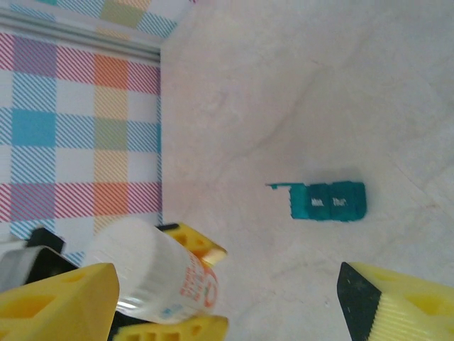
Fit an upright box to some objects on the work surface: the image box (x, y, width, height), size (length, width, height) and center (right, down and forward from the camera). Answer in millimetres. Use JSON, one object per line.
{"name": "teal pill organizer", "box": [267, 181, 100, 41], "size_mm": [93, 41, 24], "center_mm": [107, 34, 310]}

